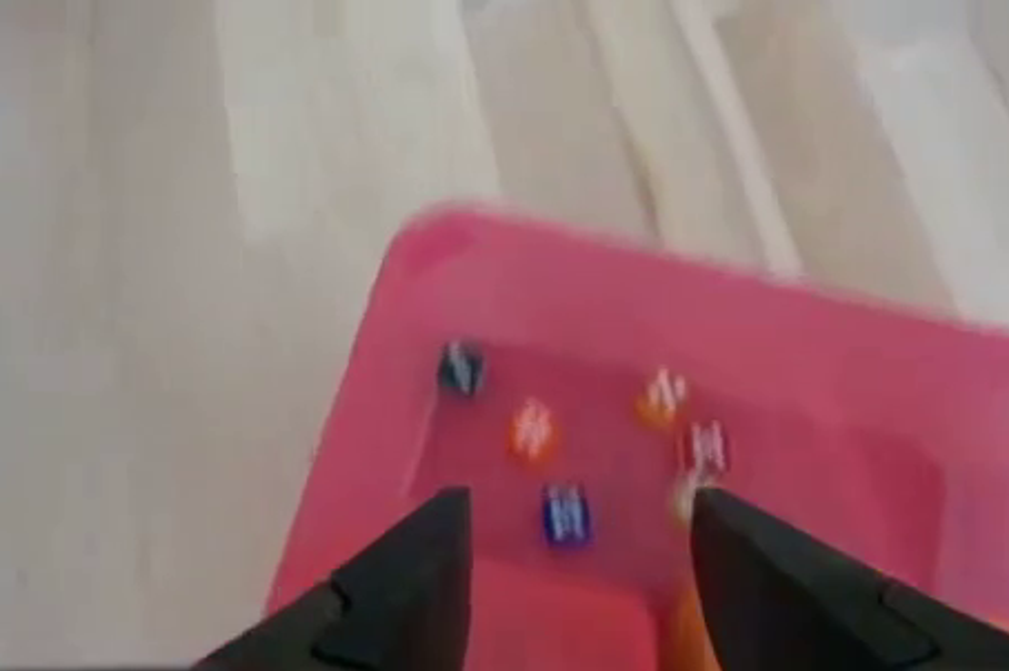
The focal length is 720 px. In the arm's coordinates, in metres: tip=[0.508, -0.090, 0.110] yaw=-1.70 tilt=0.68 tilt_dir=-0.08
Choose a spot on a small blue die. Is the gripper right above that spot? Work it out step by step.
Small blue die: pixel (563, 498)
Spot straight below the gripper: (574, 581)
Error right in the image ≈ -0.003 m
Error up in the image ≈ 0.026 m
Image right, in the arm's axes = (cos(yaw), sin(yaw)) = (cos(-1.70), sin(-1.70)) = (-0.129, -0.992)
Image up, in the arm's axes = (-sin(yaw), cos(yaw)) = (0.992, -0.129)
Move = error right × image right + error up × image up = -0.003 × (-0.129, -0.992) + 0.026 × (0.992, -0.129) = (0.026, 0.000) m
New position = tip + move = (0.508, -0.090) + (0.026, 0.000) = (0.534, -0.090) m
Distance to move = √(0.026² + 0.000²) = 0.026 m
Lined up (within 0.02 m)? 0.026 ≥ 0.02, so no
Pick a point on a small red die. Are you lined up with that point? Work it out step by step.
Small red die: pixel (701, 436)
Spot straight below the gripper: (574, 581)
Error right in the image ≈ 0.041 m
Error up in the image ≈ 0.046 m
Image right, in the arm's axes = (cos(yaw), sin(yaw)) = (cos(-1.70), sin(-1.70)) = (-0.129, -0.992)
Image up, in the arm's axes = (-sin(yaw), cos(yaw)) = (0.992, -0.129)
Move = error right × image right + error up × image up = 0.041 × (-0.129, -0.992) + 0.046 × (0.992, -0.129) = (0.040, -0.047) m
New position = tip + move = (0.508, -0.090) + (0.040, -0.047) = (0.548, -0.137) m
Distance to move = √(0.040² + (-0.047)²) = 0.062 m
Lined up (within 0.02 m)? 0.062 ≥ 0.02, so no
